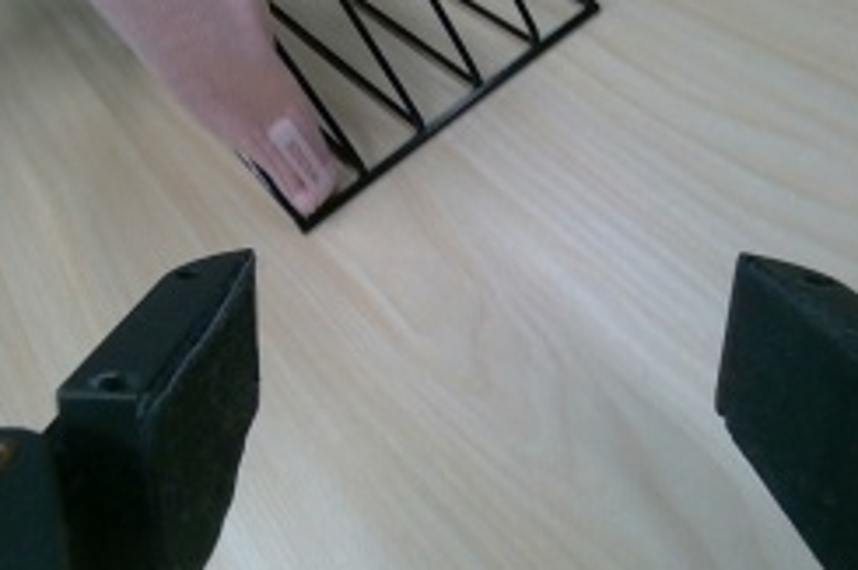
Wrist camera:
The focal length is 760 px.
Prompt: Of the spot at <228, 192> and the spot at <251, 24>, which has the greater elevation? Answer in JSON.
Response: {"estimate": "spot at <251, 24>"}

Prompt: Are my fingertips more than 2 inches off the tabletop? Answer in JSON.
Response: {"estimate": true}

